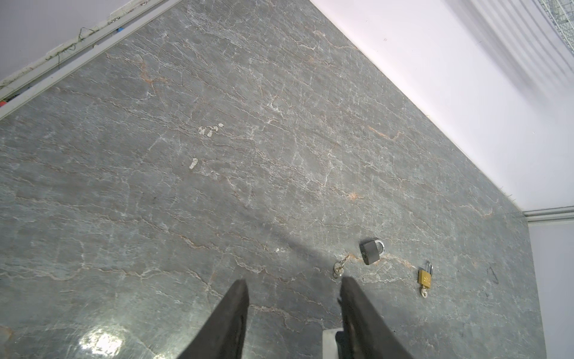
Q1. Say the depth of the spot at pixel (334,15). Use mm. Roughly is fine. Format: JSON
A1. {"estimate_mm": 509}

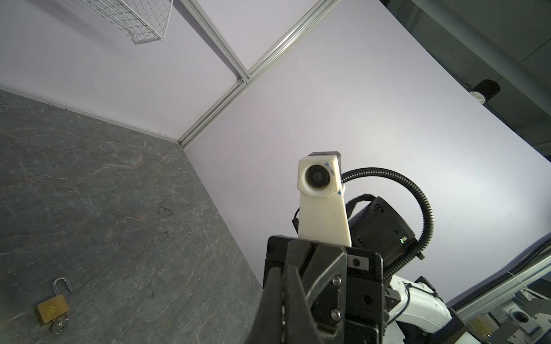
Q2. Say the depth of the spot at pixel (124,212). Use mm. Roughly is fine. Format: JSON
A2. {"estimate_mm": 425}

